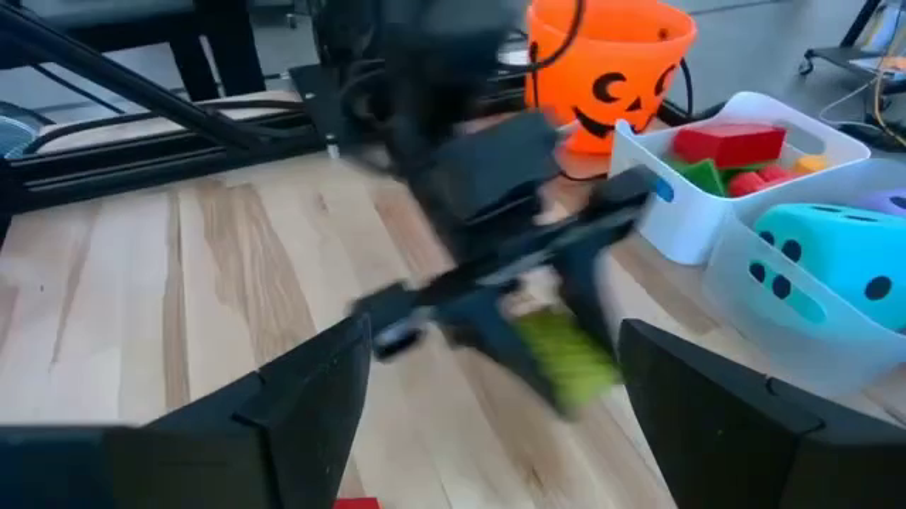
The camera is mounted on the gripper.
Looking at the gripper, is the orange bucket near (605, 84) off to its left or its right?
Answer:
The orange bucket near (605, 84)? right.
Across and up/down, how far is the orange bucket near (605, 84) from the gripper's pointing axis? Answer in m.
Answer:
It's 0.139 m right and 0.055 m up in the gripper's frame.
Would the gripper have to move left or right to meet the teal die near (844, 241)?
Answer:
Confirmed: right.
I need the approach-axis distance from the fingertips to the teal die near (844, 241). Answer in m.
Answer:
0.184 m.
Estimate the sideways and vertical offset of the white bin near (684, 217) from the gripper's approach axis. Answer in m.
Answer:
In the gripper's frame, pointing the fingers straight at the white bin near (684, 217) calls for a shift of 0.179 m right and 0.048 m down.
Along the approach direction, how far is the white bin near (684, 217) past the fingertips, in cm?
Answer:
27.1 cm from the fingertips.
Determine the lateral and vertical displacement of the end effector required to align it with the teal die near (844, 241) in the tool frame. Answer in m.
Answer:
To center the teal die near (844, 241) on the tool axis, the gripper moves 0.241 m right and 0.039 m down.
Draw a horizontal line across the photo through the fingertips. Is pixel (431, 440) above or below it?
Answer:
In the photo, pixel (431, 440) is below the fingertips.
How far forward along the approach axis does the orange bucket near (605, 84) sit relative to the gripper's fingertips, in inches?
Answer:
The orange bucket near (605, 84): 15.5 in.
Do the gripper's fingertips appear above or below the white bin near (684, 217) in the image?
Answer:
The gripper's fingertips appear below the white bin near (684, 217) in the image.
